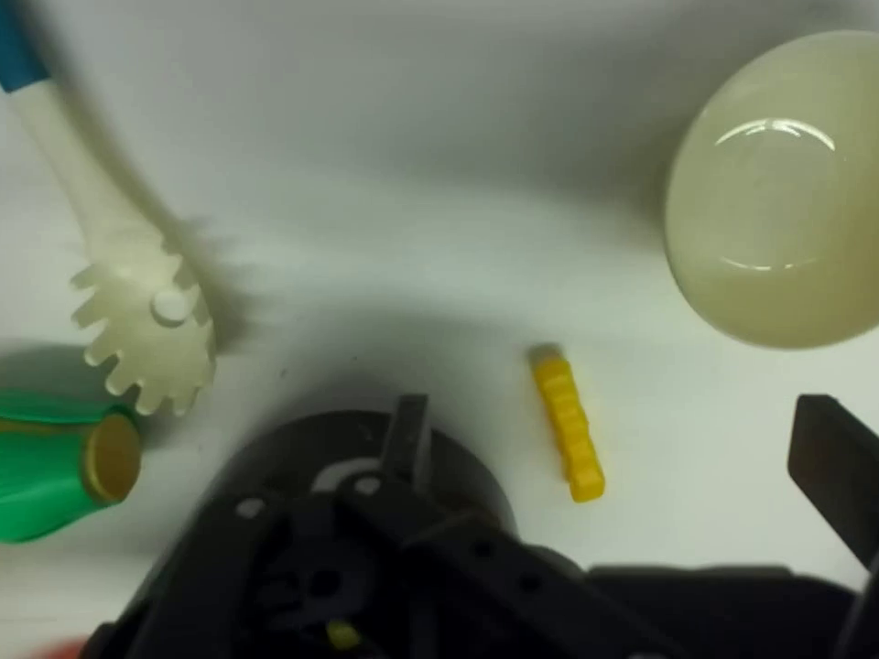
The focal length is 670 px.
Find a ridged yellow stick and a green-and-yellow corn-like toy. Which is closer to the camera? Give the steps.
Ridged yellow stick: at (569, 427), depth ≈ 22.4 cm
Green-and-yellow corn-like toy: at (0, 484), depth ≈ 18.1 cm
Depths: 18.1 < 22.4
Closer to the camera: green-and-yellow corn-like toy
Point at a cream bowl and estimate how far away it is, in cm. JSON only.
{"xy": [824, 191], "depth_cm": 19.8}
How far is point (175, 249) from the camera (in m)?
0.201
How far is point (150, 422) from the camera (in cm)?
22.5
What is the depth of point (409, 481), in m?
0.125
